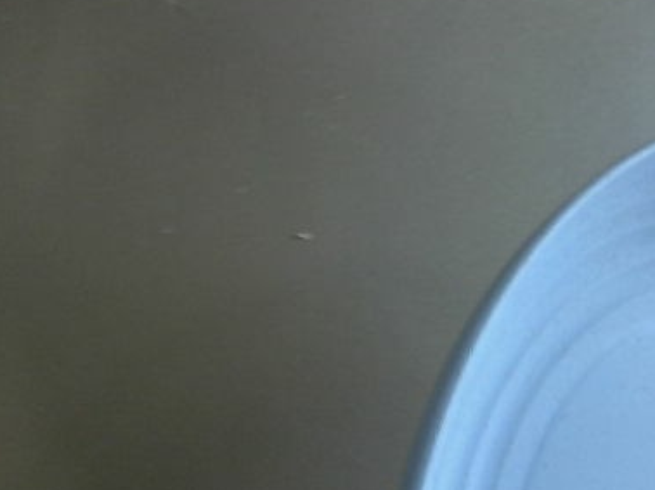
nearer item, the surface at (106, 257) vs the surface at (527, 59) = the surface at (106, 257)
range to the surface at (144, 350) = 23 centimetres
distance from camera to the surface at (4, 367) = 21 centimetres
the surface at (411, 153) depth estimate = 26 centimetres
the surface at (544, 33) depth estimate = 28 centimetres
